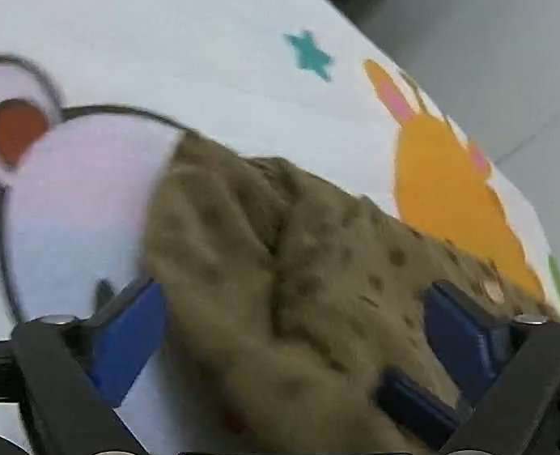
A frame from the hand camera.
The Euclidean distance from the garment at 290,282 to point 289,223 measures 3 centimetres.
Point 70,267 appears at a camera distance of 21 centimetres.
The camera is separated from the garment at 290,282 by 23 centimetres.
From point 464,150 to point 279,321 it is 38 centimetres.
